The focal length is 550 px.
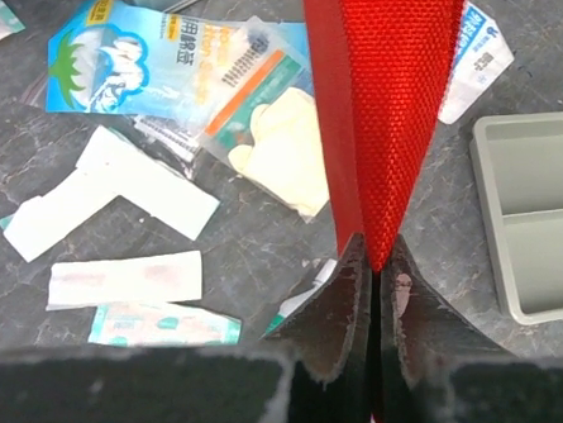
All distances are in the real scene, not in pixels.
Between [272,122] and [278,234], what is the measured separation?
0.251 feet

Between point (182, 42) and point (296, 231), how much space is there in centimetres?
14.7

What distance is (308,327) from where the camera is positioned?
0.285 feet

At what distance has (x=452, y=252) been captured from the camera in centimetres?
37.5

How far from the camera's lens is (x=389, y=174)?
0.120 meters

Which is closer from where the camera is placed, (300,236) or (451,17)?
(451,17)

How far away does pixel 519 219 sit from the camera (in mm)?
366

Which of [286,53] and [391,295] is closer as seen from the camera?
[391,295]

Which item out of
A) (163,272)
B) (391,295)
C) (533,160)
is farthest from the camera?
(533,160)

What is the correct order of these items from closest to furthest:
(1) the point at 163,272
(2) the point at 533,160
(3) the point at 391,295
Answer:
1. (3) the point at 391,295
2. (1) the point at 163,272
3. (2) the point at 533,160

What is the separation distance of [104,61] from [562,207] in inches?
13.18

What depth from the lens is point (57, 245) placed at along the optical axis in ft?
1.227

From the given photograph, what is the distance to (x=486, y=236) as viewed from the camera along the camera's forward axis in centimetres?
36.7

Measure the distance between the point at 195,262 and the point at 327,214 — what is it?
9.1cm

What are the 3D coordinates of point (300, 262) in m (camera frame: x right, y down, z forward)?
(0.014, 0.034, 0.373)

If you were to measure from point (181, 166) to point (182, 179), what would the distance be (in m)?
0.011

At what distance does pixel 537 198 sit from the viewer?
38.3 cm

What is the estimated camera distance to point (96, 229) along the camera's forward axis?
37.6cm

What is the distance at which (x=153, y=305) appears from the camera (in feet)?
1.183

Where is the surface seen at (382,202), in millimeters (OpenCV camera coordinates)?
(23, -2, 122)

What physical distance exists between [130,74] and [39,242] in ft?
0.387

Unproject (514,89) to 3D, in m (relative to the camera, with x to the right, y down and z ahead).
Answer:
(0.184, -0.097, 0.405)

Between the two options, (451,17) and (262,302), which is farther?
(262,302)
